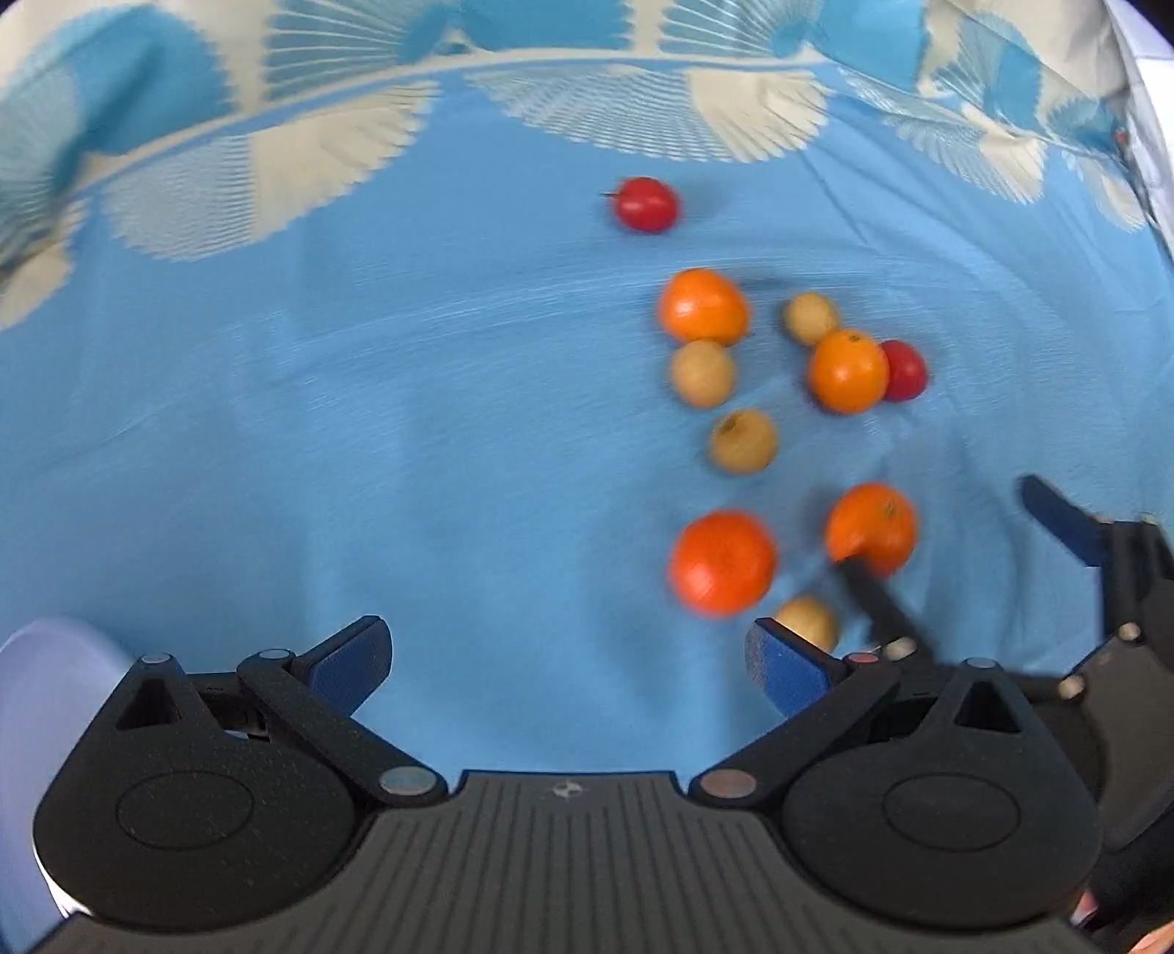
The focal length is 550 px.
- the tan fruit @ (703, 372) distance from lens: 21 centimeters
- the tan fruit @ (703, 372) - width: 3 centimeters
